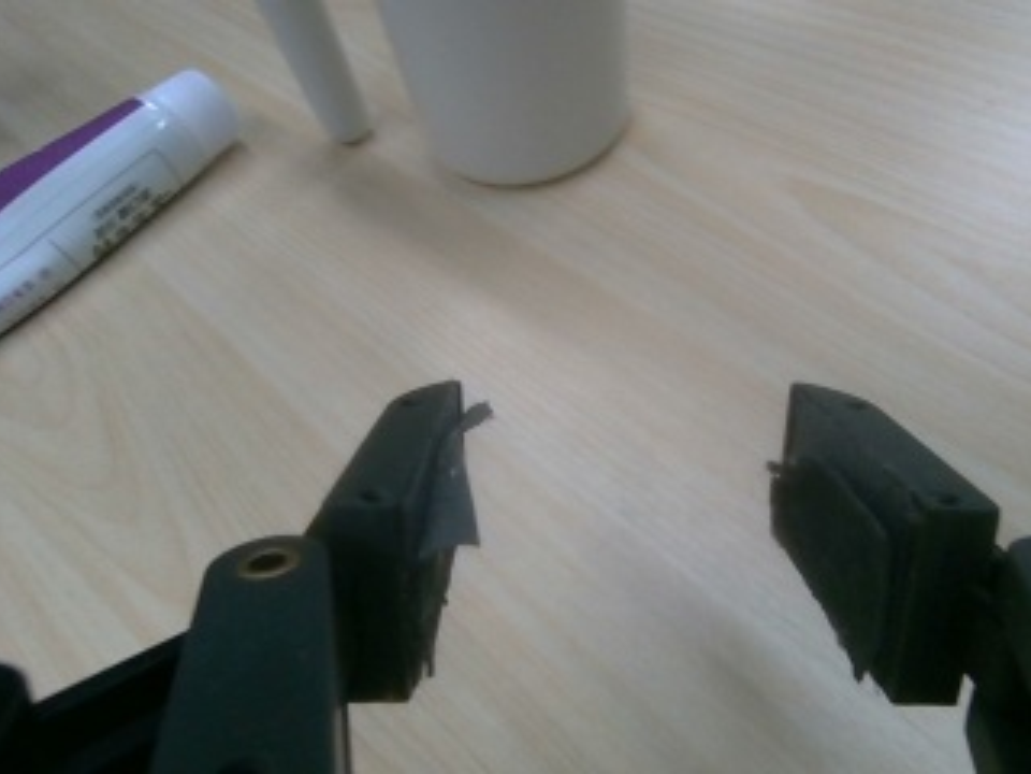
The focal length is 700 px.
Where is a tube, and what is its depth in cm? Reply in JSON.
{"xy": [24, 227], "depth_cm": 21.9}
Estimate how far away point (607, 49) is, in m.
0.199
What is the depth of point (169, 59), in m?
0.311
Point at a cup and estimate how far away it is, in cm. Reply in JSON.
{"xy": [513, 82], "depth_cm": 19.2}
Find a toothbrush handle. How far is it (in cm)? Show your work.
Position in the image: (320, 75)
Edge pixels: (297, 77), (343, 54)
Apparent span = √((343 − 297)² + (77 − 54)²) = 51 px
Actual span ≈ 1.7 cm
Distance from the camera = focal length × actual span ÷ apparent span = 700 × 1.7 ÷ 51 = 23.3 cm
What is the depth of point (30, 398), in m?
0.207
